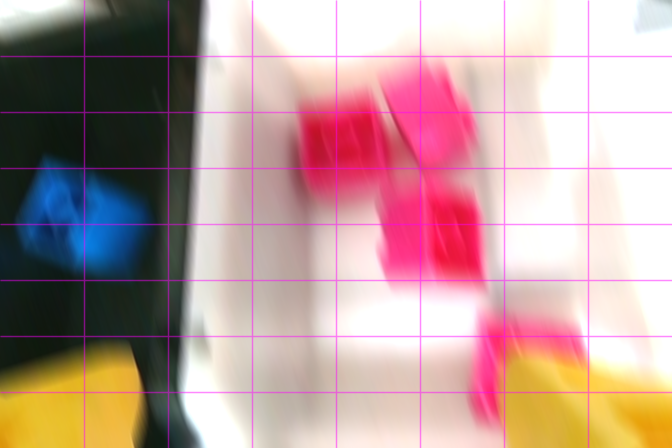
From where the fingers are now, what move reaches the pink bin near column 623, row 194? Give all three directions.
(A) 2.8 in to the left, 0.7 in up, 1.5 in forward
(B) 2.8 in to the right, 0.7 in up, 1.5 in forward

(B)

